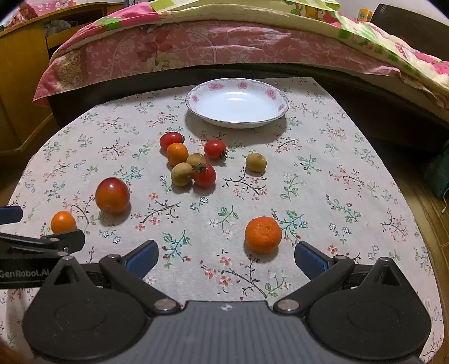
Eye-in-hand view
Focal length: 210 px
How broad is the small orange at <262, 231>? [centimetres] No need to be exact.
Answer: 3 centimetres.
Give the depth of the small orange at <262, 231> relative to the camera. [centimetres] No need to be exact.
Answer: 19 centimetres.
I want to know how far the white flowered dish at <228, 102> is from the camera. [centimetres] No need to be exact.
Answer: 38 centimetres.
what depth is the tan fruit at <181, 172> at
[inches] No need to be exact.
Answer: 9 inches.
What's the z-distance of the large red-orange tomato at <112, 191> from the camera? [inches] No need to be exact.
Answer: 8 inches.
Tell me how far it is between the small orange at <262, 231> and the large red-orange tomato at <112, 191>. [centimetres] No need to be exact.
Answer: 16 centimetres.
